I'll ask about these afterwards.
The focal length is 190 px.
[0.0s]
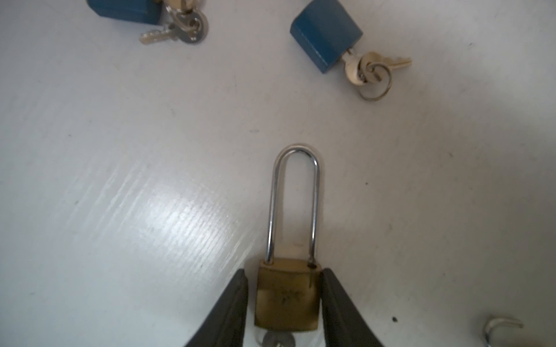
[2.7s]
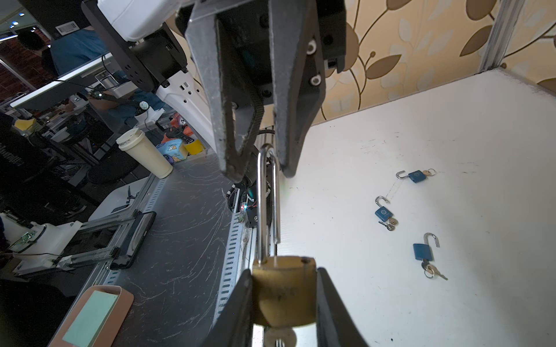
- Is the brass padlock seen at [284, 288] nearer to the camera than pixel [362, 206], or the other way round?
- The brass padlock seen at [284, 288]
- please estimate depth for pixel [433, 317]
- 29.3 cm
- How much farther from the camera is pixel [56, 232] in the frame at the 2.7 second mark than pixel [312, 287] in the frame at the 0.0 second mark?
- 58.7 cm
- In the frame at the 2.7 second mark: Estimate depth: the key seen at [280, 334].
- 8.9 cm
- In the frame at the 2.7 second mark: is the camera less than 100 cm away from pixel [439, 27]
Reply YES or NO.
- YES
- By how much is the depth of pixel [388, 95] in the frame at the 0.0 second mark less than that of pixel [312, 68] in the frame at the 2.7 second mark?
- 2.5 cm
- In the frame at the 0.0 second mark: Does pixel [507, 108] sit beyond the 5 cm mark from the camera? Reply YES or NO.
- YES
